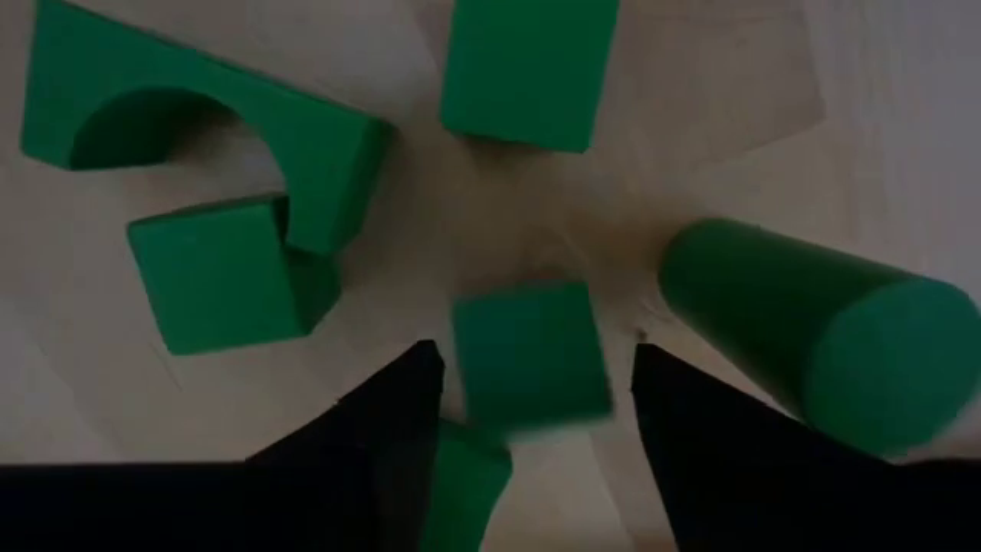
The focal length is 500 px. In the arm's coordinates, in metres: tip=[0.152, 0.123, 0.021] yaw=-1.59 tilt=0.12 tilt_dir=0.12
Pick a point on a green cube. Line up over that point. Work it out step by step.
Green cube: at (532, 356)
Spot straight below the gripper: (542, 362)
Error right in the picture ≈ -0.002 m
Error up in the picture ≈ 0.003 m
Picture right, in the arm's axes = (cos(yaw), sin(yaw)) = (cos(-1.59), sin(-1.59)) = (-0.019, -1.000)
Picture up, in the arm's axes = (-sin(yaw), cos(yaw)) = (1.000, -0.019)
Move = error right × picture right + error up × picture up = -0.002 × (-0.019, -1.000) + 0.003 × (1.000, -0.019) = (0.003, 0.002) m
New position = tip + move = (0.152, 0.123) + (0.003, 0.002) = (0.155, 0.125) m
Distance to move = √(0.003² + 0.002²) = 0.004 m
Lined up before the move (within 0.02 m)? 0.004 < 0.02, so yes
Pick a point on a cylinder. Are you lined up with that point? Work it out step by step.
Cylinder: at (805, 328)
Spot straight below the gripper: (542, 362)
Error right in the picture ≈ 0.040 m
Error up in the picture ≈ 0.018 m
Picture right, in the arm's axes = (cos(yaw), sin(yaw)) = (cos(-1.59), sin(-1.59)) = (-0.019, -1.000)
Picture up, in the arm's axes = (-sin(yaw), cos(yaw)) = (1.000, -0.019)
Move = error right × picture right + error up × picture up = 0.040 × (-0.019, -1.000) + 0.018 × (1.000, -0.019) = (0.017, -0.040) m
New position = tip + move = (0.152, 0.123) + (0.017, -0.040) = (0.169, 0.083) m
Distance to move = √(0.017² + (-0.040)²) = 0.043 m
Lined up (within 0.02 m)? 0.043 ≥ 0.02, so no
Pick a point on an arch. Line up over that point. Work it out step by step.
Arch: at (282, 126)
Spot straight below the gripper: (542, 362)
Error right in the picture ≈ -0.051 m
Error up in the picture ≈ 0.050 m
Picture right, in the arm's axes = (cos(yaw), sin(yaw)) = (cos(-1.59), sin(-1.59)) = (-0.019, -1.000)
Picture up, in the arm's axes = (-sin(yaw), cos(yaw)) = (1.000, -0.019)
Move = error right × picture right + error up × picture up = -0.051 × (-0.019, -1.000) + 0.050 × (1.000, -0.019) = (0.051, 0.050) m
New position = tip + move = (0.152, 0.123) + (0.051, 0.050) = (0.203, 0.173) m
Distance to move = √(0.051² + 0.050²) = 0.071 m
Lined up before the move (within 0.02 m)? 0.071 ≥ 0.02, so no
